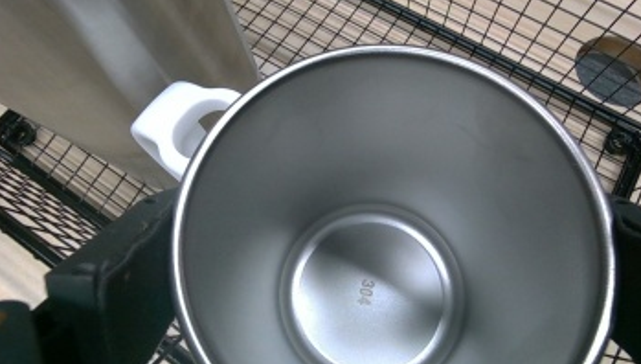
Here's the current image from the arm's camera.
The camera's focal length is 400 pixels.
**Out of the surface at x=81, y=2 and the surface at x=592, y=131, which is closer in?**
the surface at x=81, y=2

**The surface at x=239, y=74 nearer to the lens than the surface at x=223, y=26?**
no

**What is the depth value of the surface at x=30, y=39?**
9.4 centimetres

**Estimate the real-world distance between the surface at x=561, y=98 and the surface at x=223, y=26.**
19.1 centimetres

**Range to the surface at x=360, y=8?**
25.1 centimetres

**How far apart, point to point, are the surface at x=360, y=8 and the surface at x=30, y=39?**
19.8 centimetres

